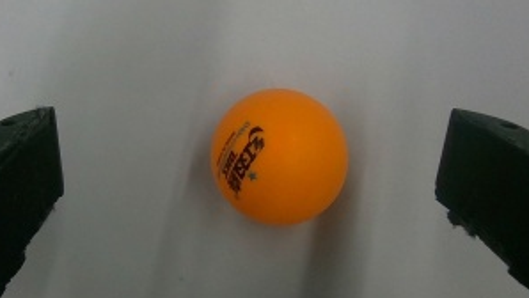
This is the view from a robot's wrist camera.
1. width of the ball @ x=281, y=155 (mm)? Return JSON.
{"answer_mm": 40}
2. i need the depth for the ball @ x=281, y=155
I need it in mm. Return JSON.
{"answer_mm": 103}
